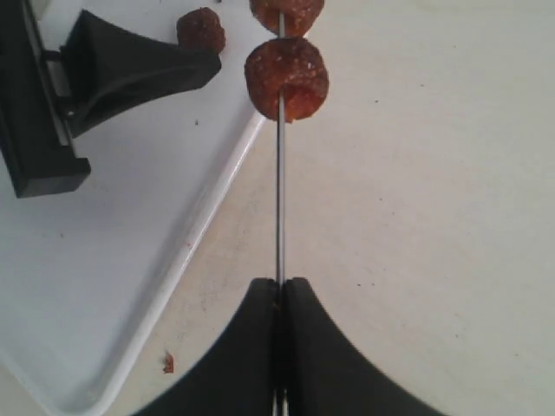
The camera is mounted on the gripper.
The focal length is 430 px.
Input: depth check: point (408,143) vs point (164,259), which is farther
Output: Point (164,259).
Input: Checking: how far is point (408,143) from point (164,259)?
Output: 13.6 cm.
Input: Say the depth of point (485,316).
Output: 16.7 cm.
Input: Camera-to-point (494,330) range?
Output: 16.5 cm.
